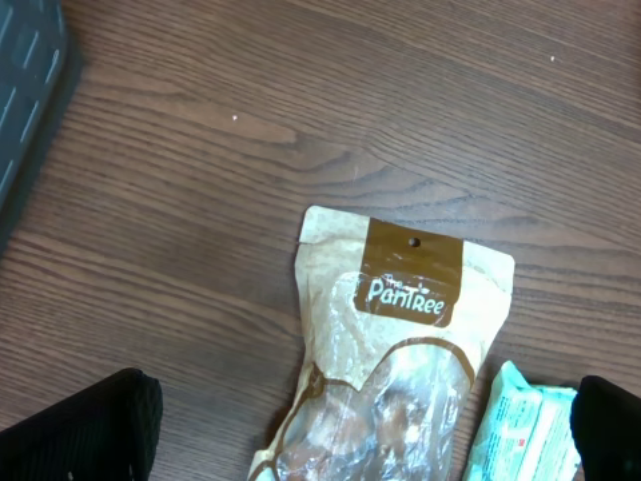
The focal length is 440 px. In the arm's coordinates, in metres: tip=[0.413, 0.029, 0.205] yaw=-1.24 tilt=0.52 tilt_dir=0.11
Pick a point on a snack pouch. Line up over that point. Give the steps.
Snack pouch: at (393, 349)
Where the gripper would land: (325, 308)
Offset right in the image ≈ 0.044 m
Offset up in the image ≈ -0.027 m
Image right, in the arm's axes = (cos(yaw), sin(yaw)) = (cos(-1.24), sin(-1.24)) = (0.325, -0.946)
Image up, in the arm's axes = (-sin(yaw), cos(yaw)) = (0.946, 0.325)
Move = offset right × image right + offset up × image up = 0.044 × (0.325, -0.946) + (-0.027) × (0.946, 0.325) = (-0.011, -0.050) m
Goal = tip + move = (0.413, 0.029) + (-0.011, -0.050) = (0.402, -0.021) m
Length of the move = √((-0.011)² + (-0.050)²) = 0.051 m
Lined up before the move (within 0.02 m)? 0.051 ≥ 0.02, so no
